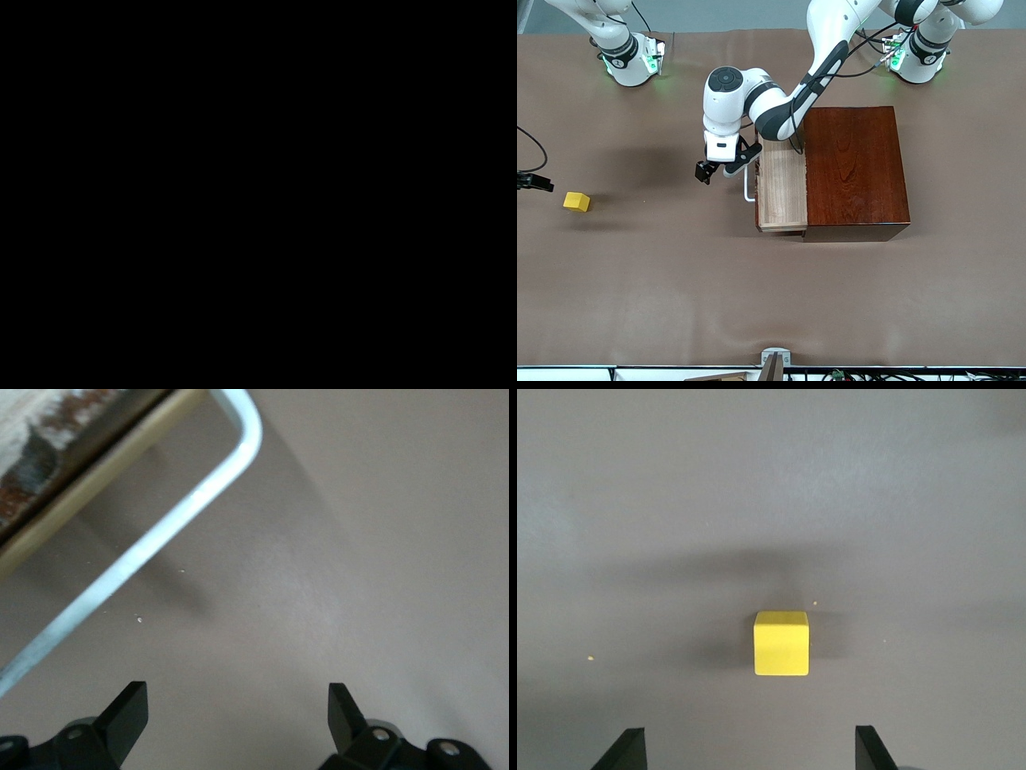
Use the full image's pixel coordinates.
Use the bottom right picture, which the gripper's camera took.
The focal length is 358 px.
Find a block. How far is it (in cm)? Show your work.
Pixel: (781, 643)
Endpoints: (781, 611), (781, 675)
Size in the image = 675 - 611 = 64 px
Real size: about 6.2 cm
Depth = focal length * real size / size in the image = 358 * 6.2 / 64 = 34.7 cm
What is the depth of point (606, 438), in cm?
32.6
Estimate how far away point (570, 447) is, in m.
0.329
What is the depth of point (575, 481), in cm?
33.7
